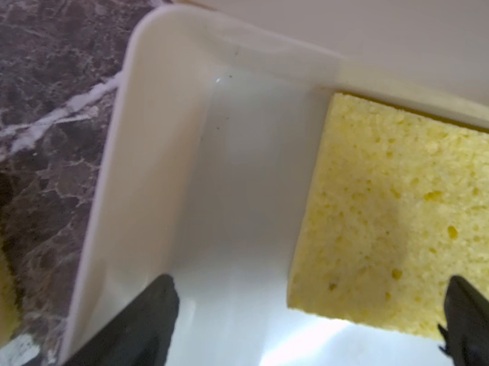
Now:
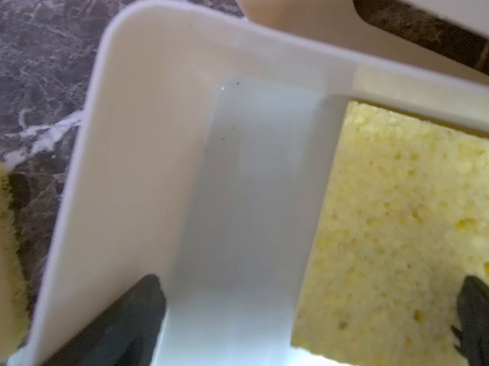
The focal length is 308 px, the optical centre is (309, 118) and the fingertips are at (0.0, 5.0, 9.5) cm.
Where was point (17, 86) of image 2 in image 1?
out of view
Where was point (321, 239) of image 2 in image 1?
[313, 213]
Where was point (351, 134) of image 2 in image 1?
[337, 122]
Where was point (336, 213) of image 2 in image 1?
[325, 191]
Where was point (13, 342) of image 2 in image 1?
[5, 335]
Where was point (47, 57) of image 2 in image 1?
[23, 57]
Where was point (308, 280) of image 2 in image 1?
[301, 249]
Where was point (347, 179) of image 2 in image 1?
[334, 161]
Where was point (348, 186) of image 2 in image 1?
[335, 167]
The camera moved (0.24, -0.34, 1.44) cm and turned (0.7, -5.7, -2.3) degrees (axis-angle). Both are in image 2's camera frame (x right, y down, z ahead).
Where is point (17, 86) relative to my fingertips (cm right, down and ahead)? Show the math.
In image 1: out of view, so can't triangulate
Estimated depth ≈ 13.1 cm
Right of the camera = (x − centre x) × depth / focal length = (17 − 309) × 13.1 / 308 = -12.4 cm
Down from the camera = (y − centre y) × depth / focal length = (86 − 118) × 13.1 / 308 = -1.4 cm
From the fingertips = (right, down, depth) − fingertips = (-12.4, -1.4, 13.1) − (0.0, 5.0, 9.5) = (-12.4, -6.4, 3.6) cm
Between the fingers? no
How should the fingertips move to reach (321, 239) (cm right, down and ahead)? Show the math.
In image 1: (313, 213)
Lens distortion: small, but non-square pixels can throw off triangulation
Estimated depth ≈ 9.7 cm
Right of the camera ≈ 0.4 cm
Down from the camera ≈ 3.6 cm
From the fingertips = (right, down, depth) − fingertips = (0.4, 3.6, 9.7) − (0.0, 5.0, 9.5) = (0.4, -1.4, 0.2) cm
Between the fingers? maybe
